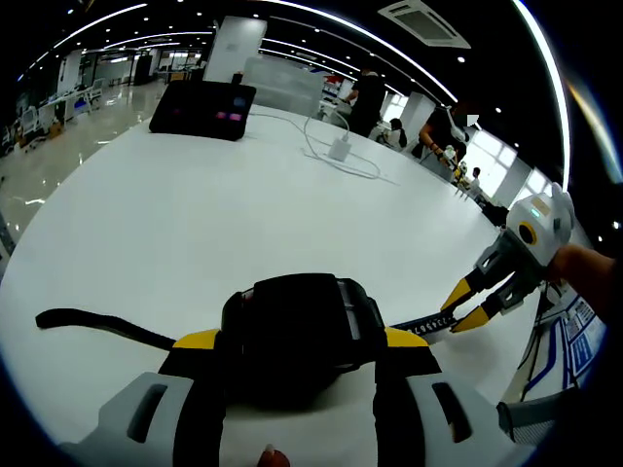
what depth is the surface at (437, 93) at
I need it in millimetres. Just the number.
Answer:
3535
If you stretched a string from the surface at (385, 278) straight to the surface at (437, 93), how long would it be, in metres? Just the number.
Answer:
5.997
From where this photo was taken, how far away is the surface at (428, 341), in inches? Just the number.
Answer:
7.1
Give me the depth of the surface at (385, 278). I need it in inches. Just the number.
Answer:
9.2
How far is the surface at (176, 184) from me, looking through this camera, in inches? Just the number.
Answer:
9.1
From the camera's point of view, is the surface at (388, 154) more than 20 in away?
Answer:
yes
